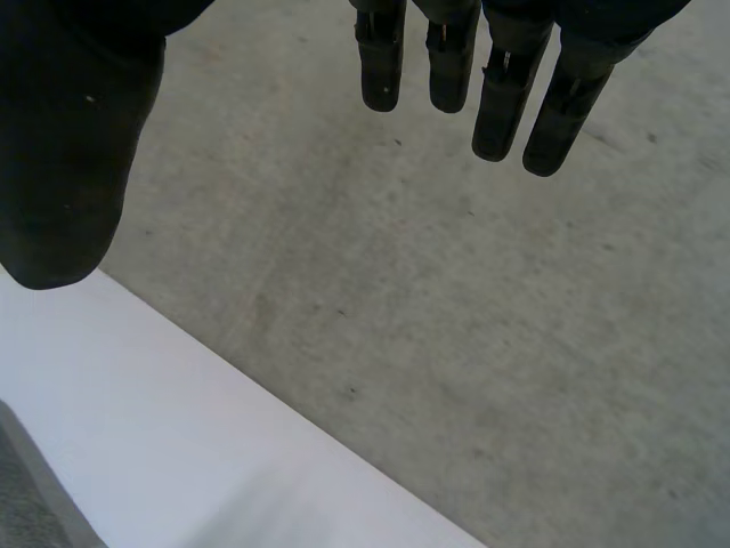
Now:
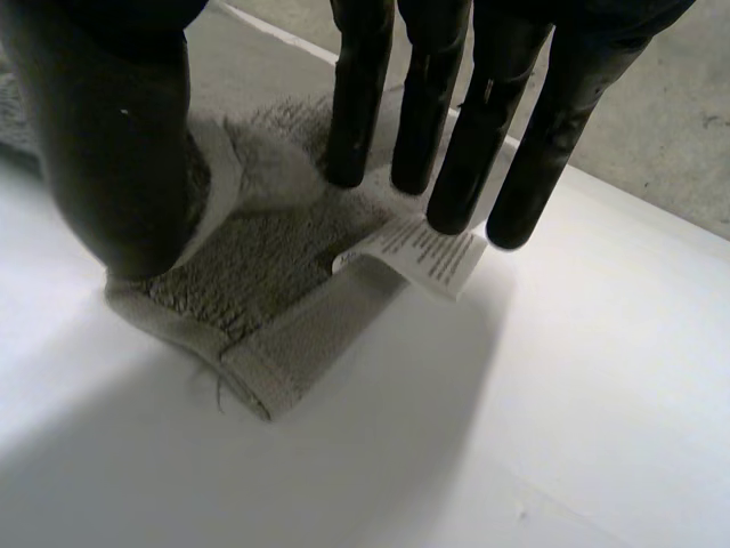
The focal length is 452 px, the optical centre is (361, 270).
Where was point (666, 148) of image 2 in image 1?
[450, 470]
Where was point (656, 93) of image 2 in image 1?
[441, 425]
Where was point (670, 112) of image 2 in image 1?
[451, 442]
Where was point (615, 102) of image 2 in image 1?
[413, 426]
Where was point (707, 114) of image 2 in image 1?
[476, 449]
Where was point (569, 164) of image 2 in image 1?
[379, 469]
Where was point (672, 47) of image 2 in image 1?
[450, 395]
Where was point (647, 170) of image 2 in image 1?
[437, 484]
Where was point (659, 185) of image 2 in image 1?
[447, 498]
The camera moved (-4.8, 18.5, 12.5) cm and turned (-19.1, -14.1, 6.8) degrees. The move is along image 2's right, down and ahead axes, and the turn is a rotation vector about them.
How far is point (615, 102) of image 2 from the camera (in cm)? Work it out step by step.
Same point in image 1: (413, 426)
Lens distortion: small
With the camera's turn undone = (413, 426) rotated by (19.1, 14.1, -6.8) degrees = (536, 260)
Disparity in y = 260 − 102 = 158 px
Pixels from centre = 260 − 270 = -10 px
Depth = (focal length × move down − pixels from centre × move ahead) / disparity = (452 × 18.5 − (-10) × 12.5) / 158 = (8362 − (-125)) / 158 = 8487 / 158 = 53.7 cm
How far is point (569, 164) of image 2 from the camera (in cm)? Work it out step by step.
Same point in image 1: (379, 469)
Lens distortion: small
With the camera's turn undone = (379, 469) rotated by (19.1, 14.1, -6.8) degrees = (502, 302)
Disparity in y = 302 − 164 = 138 px
Pixels from centre = 302 − 270 = 32 px
Depth = (focal length × move down − pixels from centre × move ahead) / disparity = (452 × 18.5 − 32 × 12.5) / 138 = (8362 − 400) / 138 = 7962 / 138 = 57.7 cm
